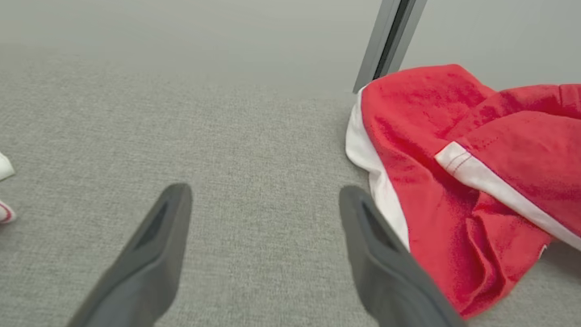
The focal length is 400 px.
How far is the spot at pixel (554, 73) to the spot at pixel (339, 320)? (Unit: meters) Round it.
0.75 meters
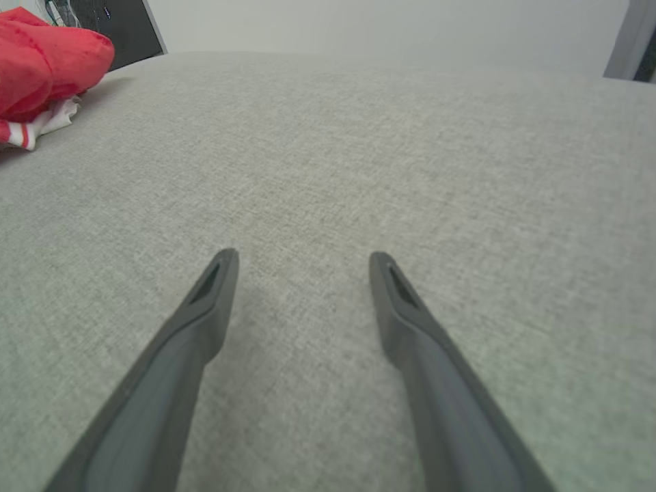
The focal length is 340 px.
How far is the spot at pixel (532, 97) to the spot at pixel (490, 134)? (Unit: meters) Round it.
0.05 meters
